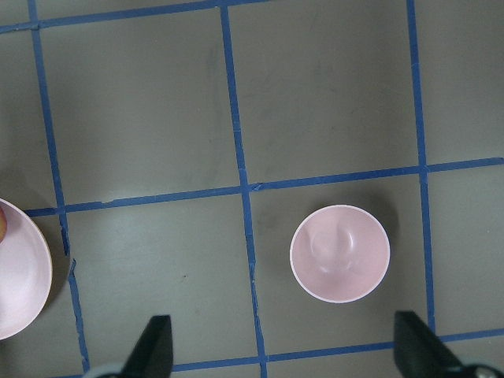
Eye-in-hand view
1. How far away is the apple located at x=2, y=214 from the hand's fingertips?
It's 447 mm.
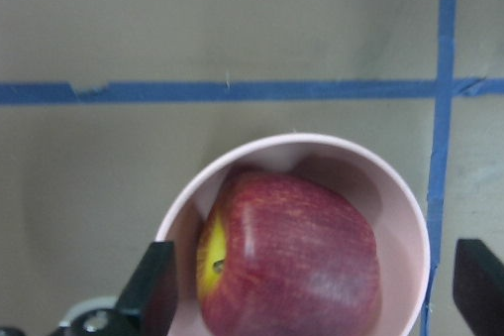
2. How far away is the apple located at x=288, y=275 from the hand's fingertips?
It's 19 mm.
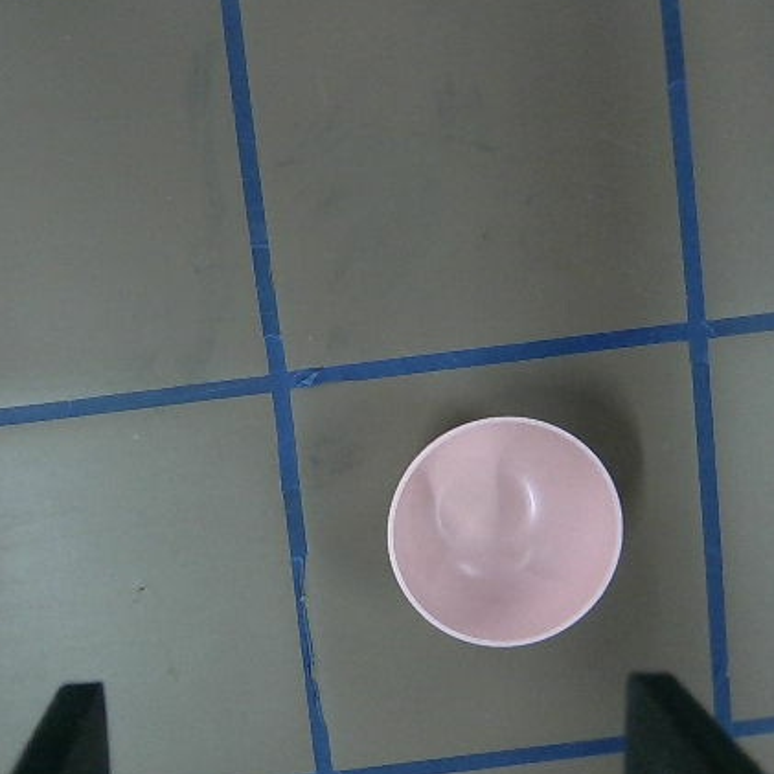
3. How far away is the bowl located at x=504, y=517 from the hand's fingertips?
It's 342 mm.
